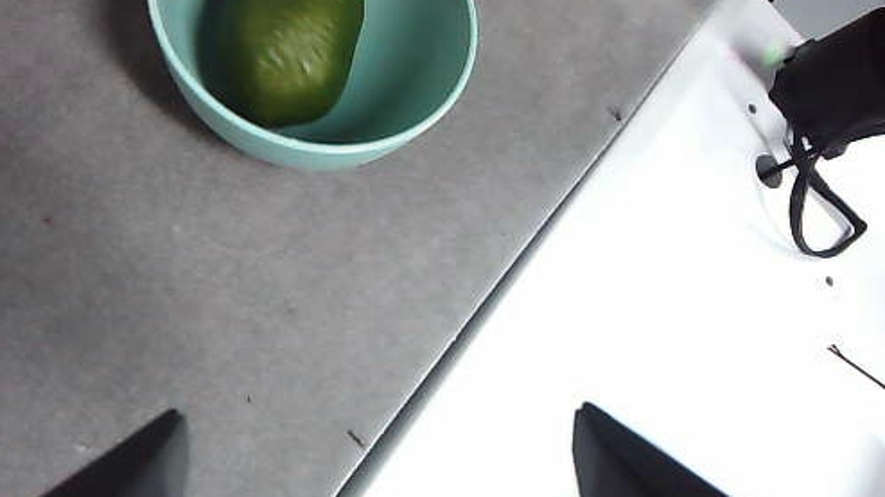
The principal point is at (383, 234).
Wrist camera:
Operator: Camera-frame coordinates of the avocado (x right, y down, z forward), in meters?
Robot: (-0.035, -0.080, 0.297)
